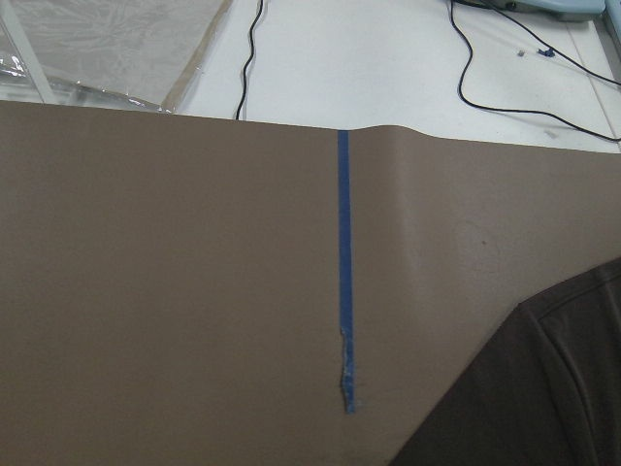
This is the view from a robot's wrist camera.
Q: The spot at (137, 105) — depth?
A: 53cm
Q: Estimate how far from the lens the spot at (476, 174) is.
A: 40cm
Q: Along the viewing direction, how far away is the spot at (241, 265)?
A: 33cm
Q: Order the spot at (359, 50) and the spot at (50, 108) by distance to the camera: which is closest?
A: the spot at (50, 108)
Q: depth of the spot at (436, 391)
A: 29cm
Q: Estimate depth: the spot at (553, 141).
A: 59cm
Q: Compute the norm of the vector from the spot at (50, 108) to the spot at (137, 105).
A: 16cm
